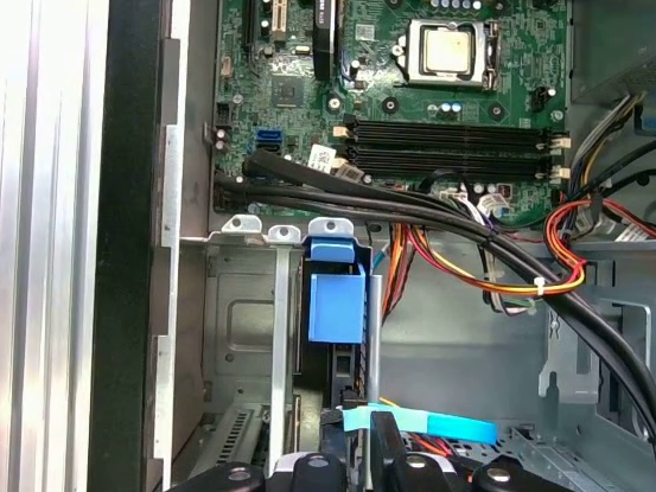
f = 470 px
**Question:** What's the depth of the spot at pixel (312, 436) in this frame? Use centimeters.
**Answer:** Depth: 18.5 centimeters.

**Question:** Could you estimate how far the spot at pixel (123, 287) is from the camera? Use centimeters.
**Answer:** It's about 16.1 centimeters away.

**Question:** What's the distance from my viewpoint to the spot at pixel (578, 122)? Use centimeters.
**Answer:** The spot at pixel (578, 122) sits about 34.1 centimeters away.

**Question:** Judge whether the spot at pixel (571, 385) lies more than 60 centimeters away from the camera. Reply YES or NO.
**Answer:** NO

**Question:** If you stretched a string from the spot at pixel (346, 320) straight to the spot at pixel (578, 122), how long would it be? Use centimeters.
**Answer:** Roughly 26.7 centimeters in a straight line.

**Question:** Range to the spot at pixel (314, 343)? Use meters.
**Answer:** I'd say 0.185 meters.

